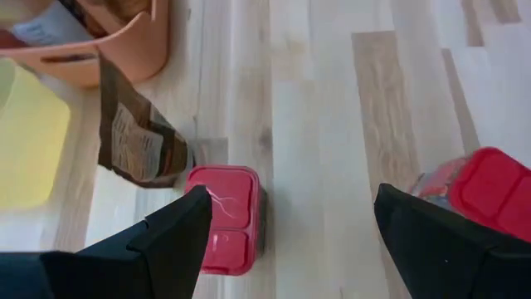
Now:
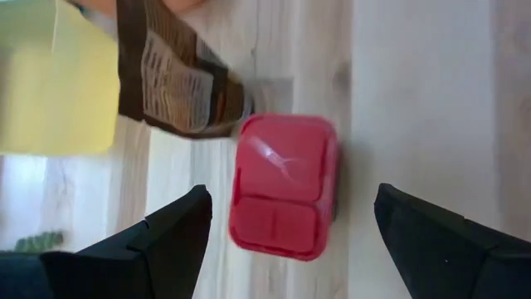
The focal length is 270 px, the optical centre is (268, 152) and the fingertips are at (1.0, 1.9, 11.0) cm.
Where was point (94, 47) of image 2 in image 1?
[45, 108]
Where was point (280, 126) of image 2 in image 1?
[218, 173]
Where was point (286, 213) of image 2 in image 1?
[223, 238]
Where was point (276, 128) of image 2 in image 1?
[216, 175]
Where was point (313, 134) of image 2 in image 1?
[243, 178]
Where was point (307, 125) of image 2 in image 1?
[239, 172]
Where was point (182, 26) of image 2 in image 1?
[141, 98]
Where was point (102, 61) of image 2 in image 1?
[50, 122]
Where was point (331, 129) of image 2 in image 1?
[255, 175]
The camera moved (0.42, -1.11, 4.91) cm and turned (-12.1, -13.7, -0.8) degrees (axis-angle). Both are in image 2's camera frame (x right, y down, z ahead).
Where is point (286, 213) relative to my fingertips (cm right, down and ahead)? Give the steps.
Same point in image 1: (223, 238)
Lens distortion: small
Corrected for the turn = (223, 238) rotated by (12.1, 13.7, 0.8) degrees = (288, 177)
Shift in y = 177 - 213 = -36 px
Pixels from centre = 177 - 152 = 25 px
Depth = (focal length * move down - pixels from centre * move ahead) / shift = (270 * (-1.11) - 25 * 4.91) / (-36) = (-299.7 - 122.75) / (-36) = -422.45 / (-36) = 11.7 cm
Right of the camera = (x - centre x) * depth / focal length = (286 - 268) * 11.7 / 270 = 0.8 cm
Down from the camera = (y - centre y) * depth / focal length = (213 - 152) * 11.7 / 270 = 2.6 cm
Offset = (right, down, depth) - fingertips = (0.8, 2.6, 11.7) - (1.0, 1.9, 11.0) = (-0.2, 0.7, 0.7) cm
Between the fingers? maybe
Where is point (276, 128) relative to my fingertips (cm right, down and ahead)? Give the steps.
Same point in image 1: (216, 175)
Lens distortion: small, but there's too little parallax to triangulate reliably
Depth: about 12.6 cm
Right of the camera = (x - centre x) * depth / focal length = (276 - 268) * 12.6 / 270 = 0.4 cm
Down from the camera = (y - centre y) * depth / focal length = (128 - 152) * 12.6 / 270 = -1.1 cm
Offset = (right, down, depth) - fingertips = (0.4, -1.1, 12.6) - (1.0, 1.9, 11.0) = (-0.6, -3.0, 1.6) cm
Between the fingers? no
